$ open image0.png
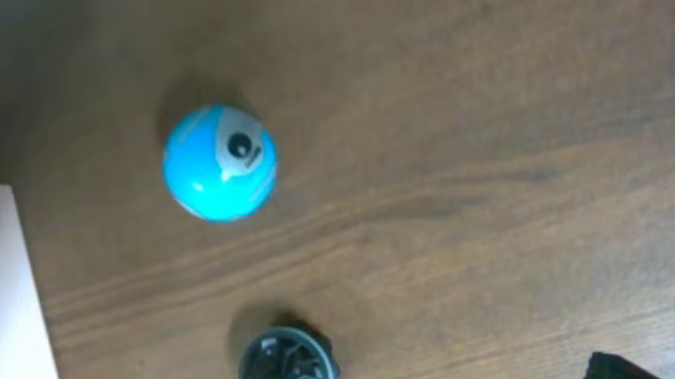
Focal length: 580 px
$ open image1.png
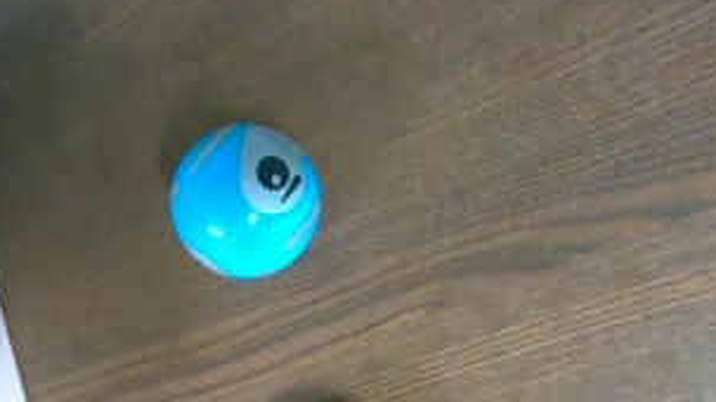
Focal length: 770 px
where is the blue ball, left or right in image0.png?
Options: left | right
left
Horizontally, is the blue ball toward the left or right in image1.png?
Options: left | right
left
